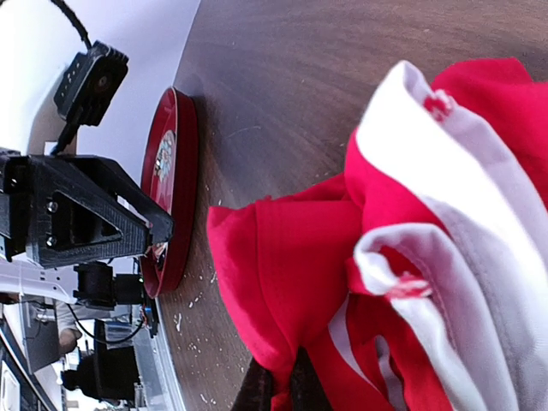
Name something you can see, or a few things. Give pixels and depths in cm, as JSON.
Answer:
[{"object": "cloth", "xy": [343, 282], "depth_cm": 9.2}]

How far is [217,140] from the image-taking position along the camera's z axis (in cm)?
25.3

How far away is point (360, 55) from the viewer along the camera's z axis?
11.7 centimetres

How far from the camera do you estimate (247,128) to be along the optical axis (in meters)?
0.204

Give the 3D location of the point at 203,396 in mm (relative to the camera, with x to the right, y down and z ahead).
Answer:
(-80, 205, 258)

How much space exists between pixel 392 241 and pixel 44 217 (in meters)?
0.178

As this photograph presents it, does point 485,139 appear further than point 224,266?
No

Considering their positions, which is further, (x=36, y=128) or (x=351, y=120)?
(x=36, y=128)

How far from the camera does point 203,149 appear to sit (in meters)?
0.288

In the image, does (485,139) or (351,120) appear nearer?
(485,139)

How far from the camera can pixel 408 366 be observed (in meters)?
0.078

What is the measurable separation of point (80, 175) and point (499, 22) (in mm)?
208

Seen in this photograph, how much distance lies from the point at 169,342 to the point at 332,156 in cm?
39.5

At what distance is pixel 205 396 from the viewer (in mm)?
251

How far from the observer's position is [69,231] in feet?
0.489

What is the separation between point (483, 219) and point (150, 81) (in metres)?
0.566

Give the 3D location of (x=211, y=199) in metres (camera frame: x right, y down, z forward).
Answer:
(-0.058, -0.004, 0.254)

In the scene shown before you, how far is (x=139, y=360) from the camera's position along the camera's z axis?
72.7cm
